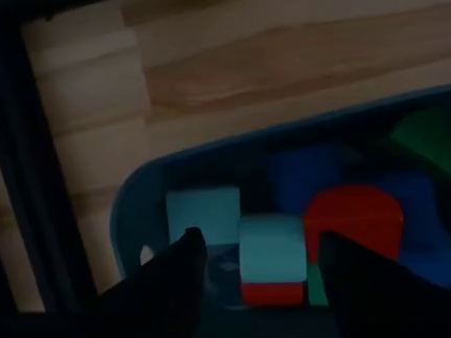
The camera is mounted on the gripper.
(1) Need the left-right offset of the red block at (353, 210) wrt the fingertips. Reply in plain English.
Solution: Looks like 3.7 centimeters right.
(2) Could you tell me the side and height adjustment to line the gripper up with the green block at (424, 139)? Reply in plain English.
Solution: Move 6.5 centimeters right and 2.9 centimeters up.
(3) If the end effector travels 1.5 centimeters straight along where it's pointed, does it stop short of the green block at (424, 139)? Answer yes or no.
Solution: yes
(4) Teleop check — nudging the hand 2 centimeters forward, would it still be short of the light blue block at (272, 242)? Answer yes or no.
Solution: yes
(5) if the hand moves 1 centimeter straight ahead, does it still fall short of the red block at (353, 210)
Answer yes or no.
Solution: yes
